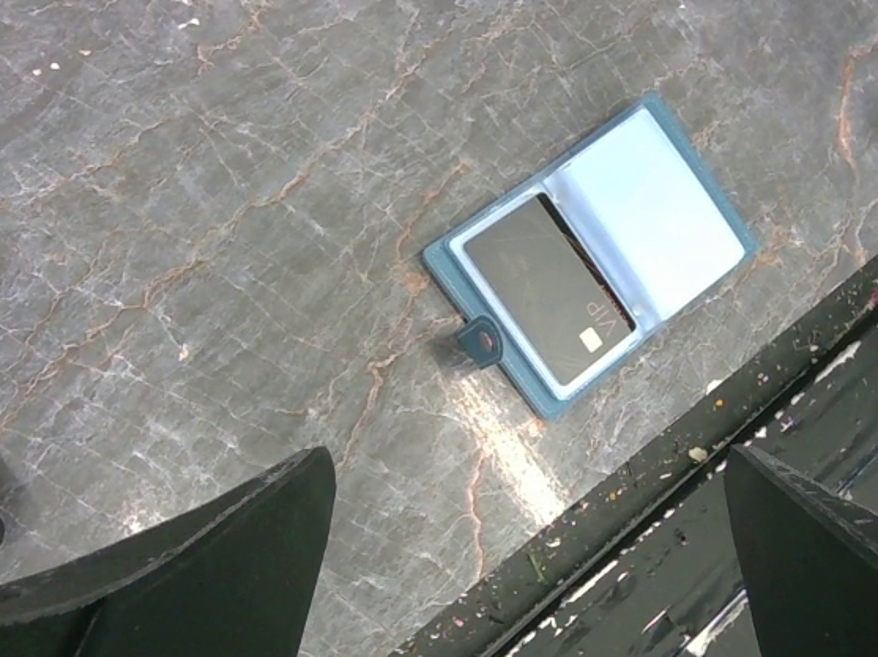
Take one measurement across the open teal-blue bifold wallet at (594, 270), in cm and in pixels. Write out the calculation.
Actual size ≈ 10.1 cm
Endpoints: (531, 179), (644, 342)
Apparent size = √((644 - 531)² + (342 - 179)²) = 198 px
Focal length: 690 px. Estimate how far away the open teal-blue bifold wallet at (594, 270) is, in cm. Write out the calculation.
Depth = focal length · actual size / apparent size = 690 · 10.1 / 198 = 35.2 cm
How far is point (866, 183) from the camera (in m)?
0.44
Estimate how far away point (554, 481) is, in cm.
34.1
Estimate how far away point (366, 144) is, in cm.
32.7
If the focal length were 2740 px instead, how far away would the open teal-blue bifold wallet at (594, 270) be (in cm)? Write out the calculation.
Depth = focal length · actual size / apparent size = 2740 · 10.1 / 198 = 139.8 cm
